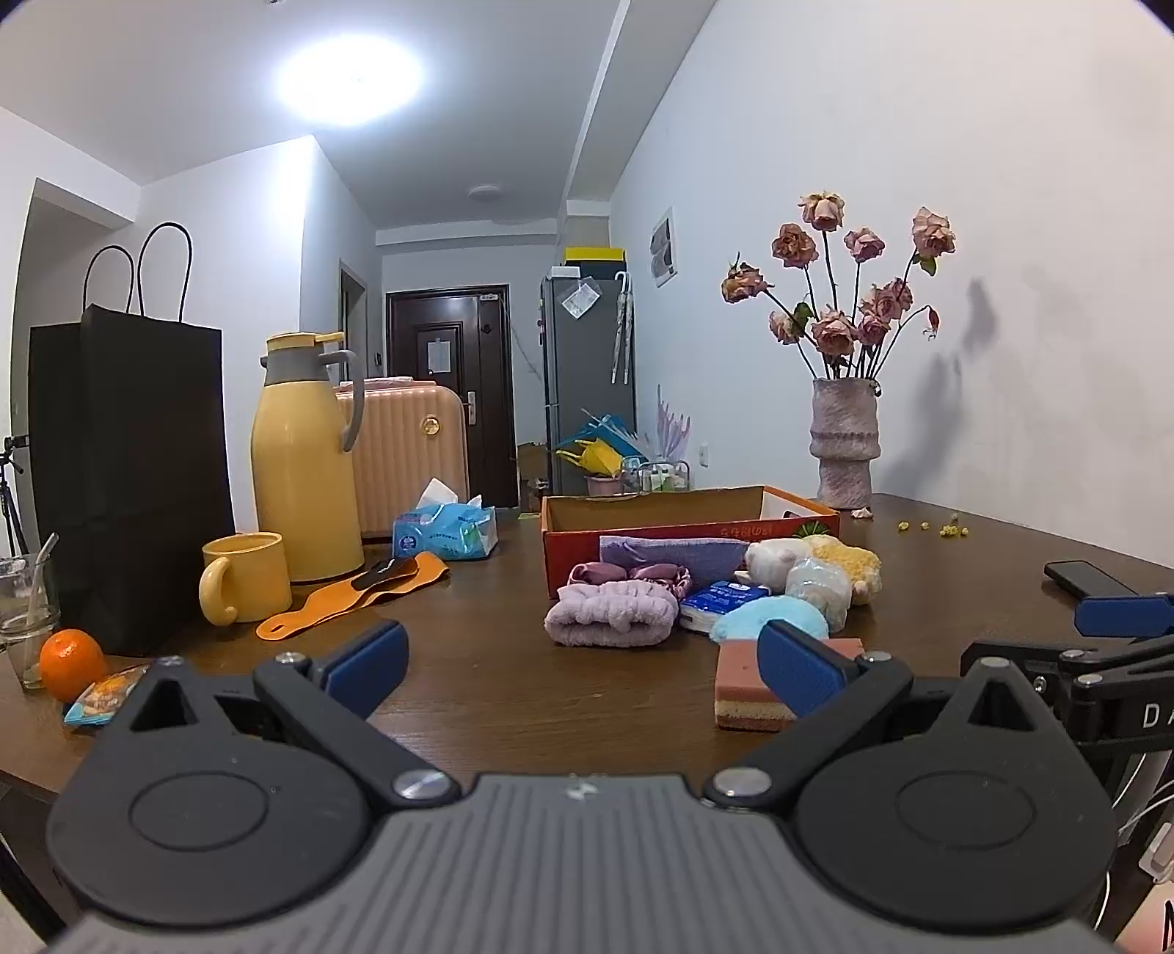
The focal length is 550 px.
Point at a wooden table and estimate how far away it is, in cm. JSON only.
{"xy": [470, 683], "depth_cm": 36.8}
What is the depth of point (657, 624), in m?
0.411
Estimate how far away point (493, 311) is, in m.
4.824
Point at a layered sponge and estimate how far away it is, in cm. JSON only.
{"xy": [749, 694], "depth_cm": 28.8}
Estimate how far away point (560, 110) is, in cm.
259.6
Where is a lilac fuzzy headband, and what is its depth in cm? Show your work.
Location: (611, 615)
Edges: (548, 613), (677, 613)
Size in pixels = 677 - 548 = 129 px
Real size: about 10.1 cm
Depth = focal length * real size / size in pixels = 550 * 10.1 / 129 = 43.1 cm
